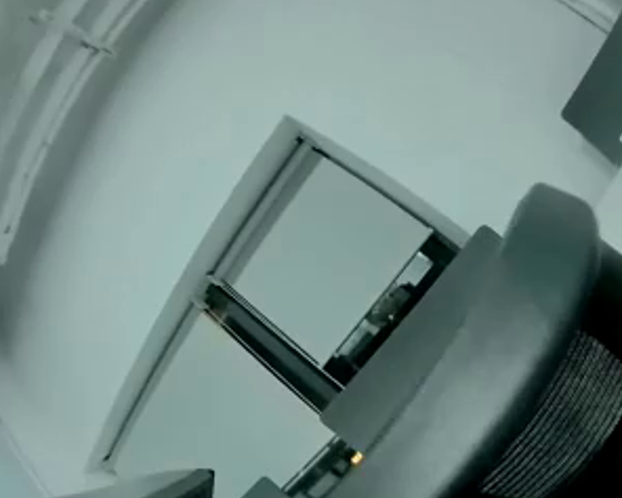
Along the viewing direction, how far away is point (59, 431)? Roughly 1370 millimeters.
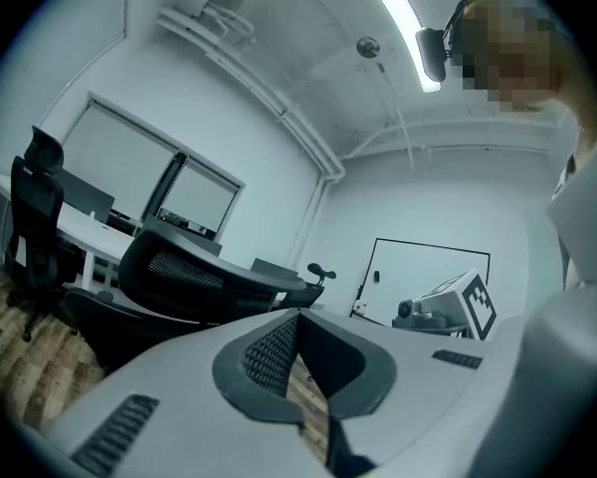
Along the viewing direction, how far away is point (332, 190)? Roughly 2618 millimeters.
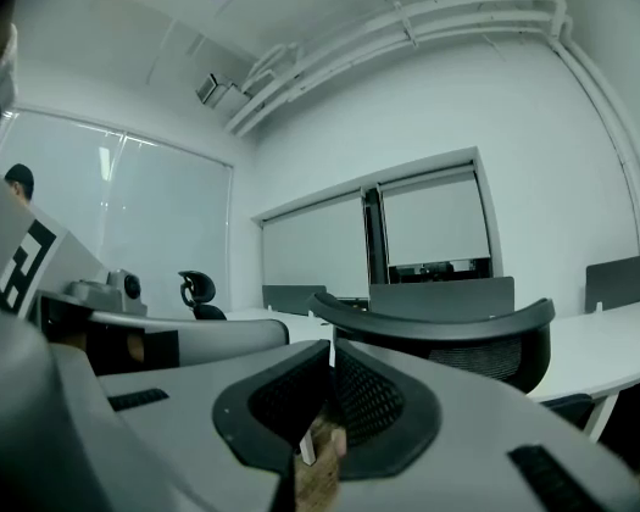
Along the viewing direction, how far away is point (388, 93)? Roughly 1080 millimeters.
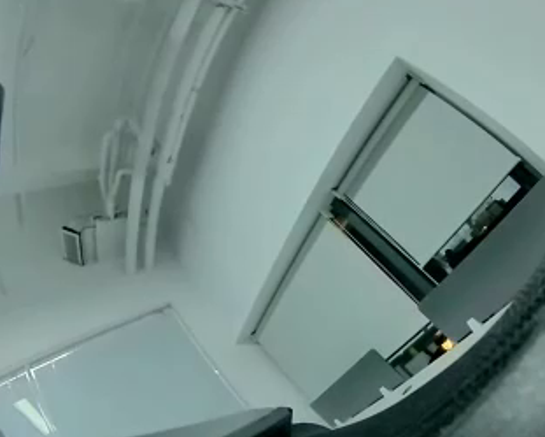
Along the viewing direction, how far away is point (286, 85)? Roughly 1429 millimeters.
